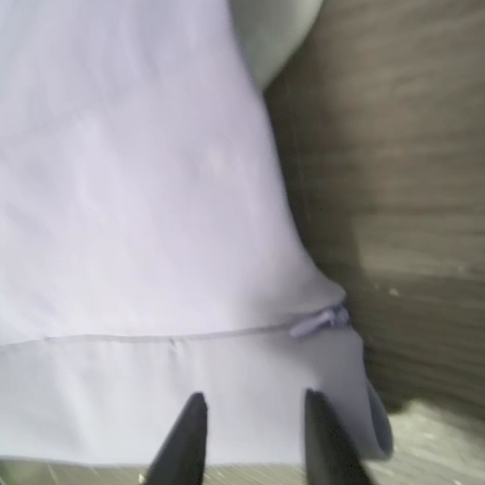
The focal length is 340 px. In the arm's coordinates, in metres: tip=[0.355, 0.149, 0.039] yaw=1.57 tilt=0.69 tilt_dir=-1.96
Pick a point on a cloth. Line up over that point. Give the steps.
Cloth: pixel (113, 281)
Going straight down, the gripper lands at: (292, 379)
Gap right in the image ≈ -0.071 m
Gap up in the image ≈ 0.017 m
Image right, in the arm's axes = (cos(yaw), sin(yaw)) = (cos(1.57), sin(1.57)) = (0.001, 1.000)
Image up, in the arm's axes = (-sin(yaw), cos(yaw)) = (-1.000, 0.001)
Move = gap right × image right + gap up × image up = -0.071 × (0.001, 1.000) + 0.017 × (-1.000, 0.001) = (-0.017, -0.071) m
Target = tip + move = (0.355, 0.149) + (-0.017, -0.071) = (0.338, 0.078) m
Distance to move = √((-0.017)² + (-0.071)²) = 0.073 m
Lined up already (within 0.02 m)? 0.073 ≥ 0.02, so no
